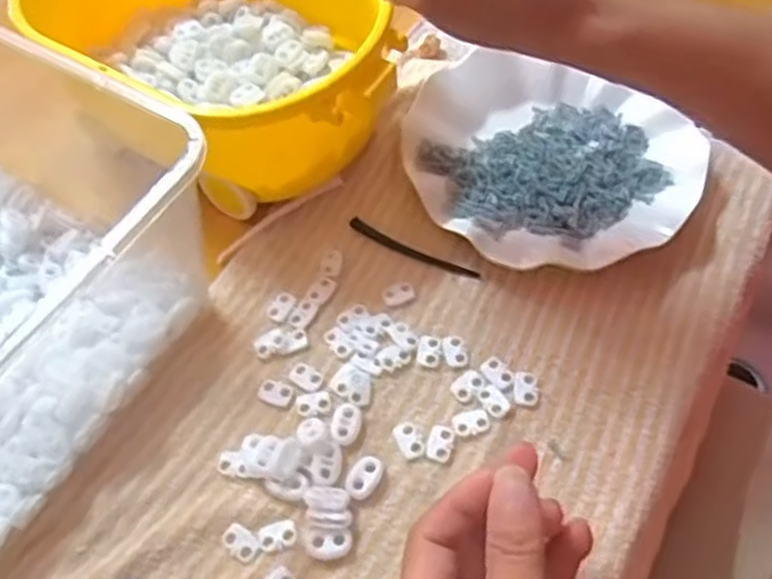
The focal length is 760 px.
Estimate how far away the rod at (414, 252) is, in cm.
46.6
